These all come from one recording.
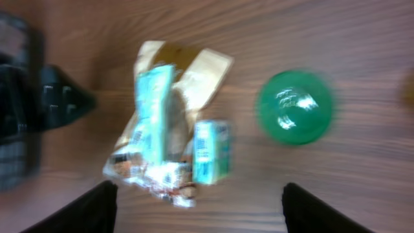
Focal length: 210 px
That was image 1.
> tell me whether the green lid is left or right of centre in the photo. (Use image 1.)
right
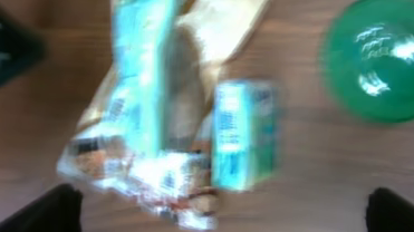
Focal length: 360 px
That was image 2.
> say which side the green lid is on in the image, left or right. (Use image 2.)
right
